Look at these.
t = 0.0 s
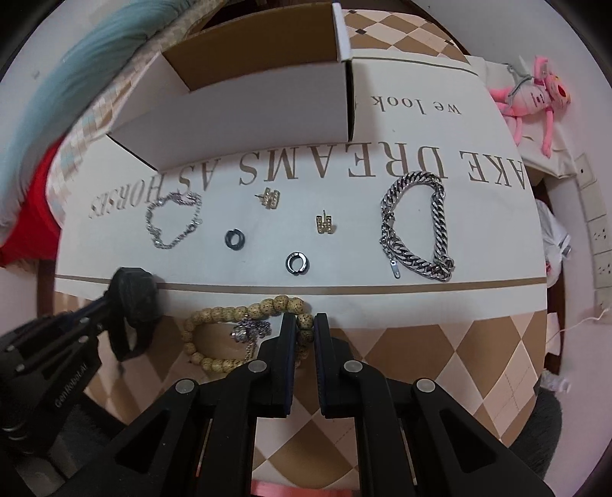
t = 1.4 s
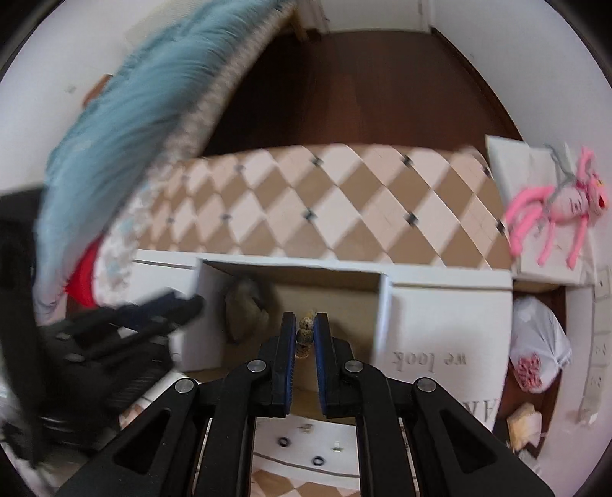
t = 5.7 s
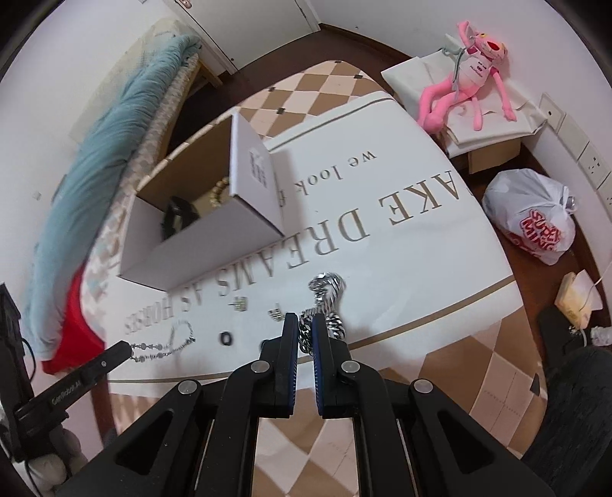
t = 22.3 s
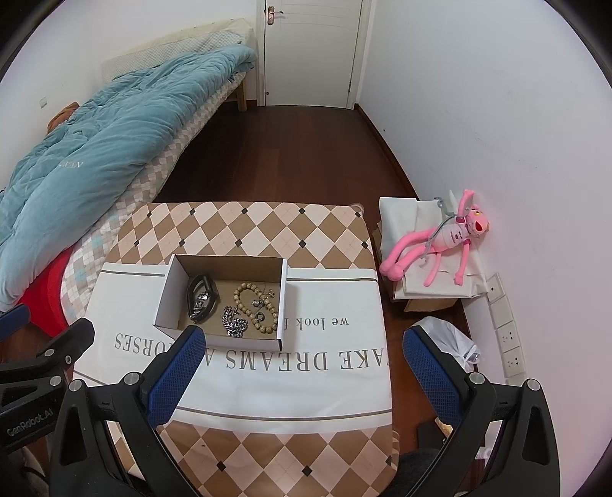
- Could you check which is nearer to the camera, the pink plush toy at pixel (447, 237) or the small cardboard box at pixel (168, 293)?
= small cardboard box
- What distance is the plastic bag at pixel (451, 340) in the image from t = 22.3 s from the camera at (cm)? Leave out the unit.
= 62.5
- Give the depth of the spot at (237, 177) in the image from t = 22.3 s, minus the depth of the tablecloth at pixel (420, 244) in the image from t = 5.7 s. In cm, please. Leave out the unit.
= 109.2
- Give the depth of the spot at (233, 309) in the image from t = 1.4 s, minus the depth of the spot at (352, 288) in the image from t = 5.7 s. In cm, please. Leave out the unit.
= 7.1
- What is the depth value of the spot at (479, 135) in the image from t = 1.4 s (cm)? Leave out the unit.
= 71.5
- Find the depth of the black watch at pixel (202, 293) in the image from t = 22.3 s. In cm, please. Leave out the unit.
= 36.7
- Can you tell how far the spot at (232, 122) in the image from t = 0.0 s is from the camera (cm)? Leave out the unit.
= 13.2
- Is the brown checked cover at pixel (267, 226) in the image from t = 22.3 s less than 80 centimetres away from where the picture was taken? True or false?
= True.
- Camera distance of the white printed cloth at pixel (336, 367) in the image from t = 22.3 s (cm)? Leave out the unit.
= 32.0
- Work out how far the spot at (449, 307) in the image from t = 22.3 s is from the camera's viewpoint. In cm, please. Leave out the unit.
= 80.5
